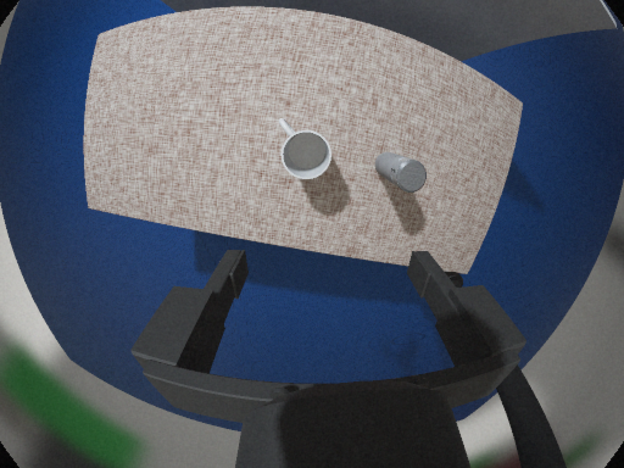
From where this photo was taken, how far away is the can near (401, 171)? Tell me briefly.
Roughly 32.5 cm.
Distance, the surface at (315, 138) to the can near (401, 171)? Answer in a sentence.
That's roughly 18.7 cm.
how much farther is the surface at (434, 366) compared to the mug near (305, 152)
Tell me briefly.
Just about 157.4 cm.
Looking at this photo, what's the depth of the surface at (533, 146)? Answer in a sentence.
It's about 106.1 cm away.
